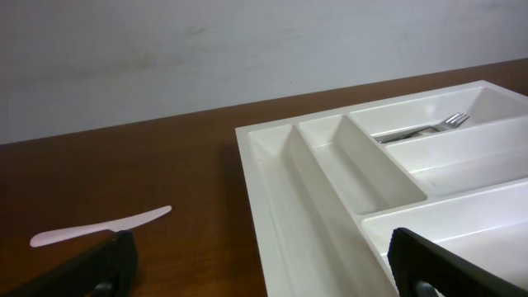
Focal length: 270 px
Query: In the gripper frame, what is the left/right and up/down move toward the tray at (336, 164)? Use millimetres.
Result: right 105, then down 122
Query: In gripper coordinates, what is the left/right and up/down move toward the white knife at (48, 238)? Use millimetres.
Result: left 276, then down 178
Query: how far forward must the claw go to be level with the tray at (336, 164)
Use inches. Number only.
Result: 10.8
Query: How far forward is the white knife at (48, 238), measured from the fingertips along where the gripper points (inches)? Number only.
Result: 7.1
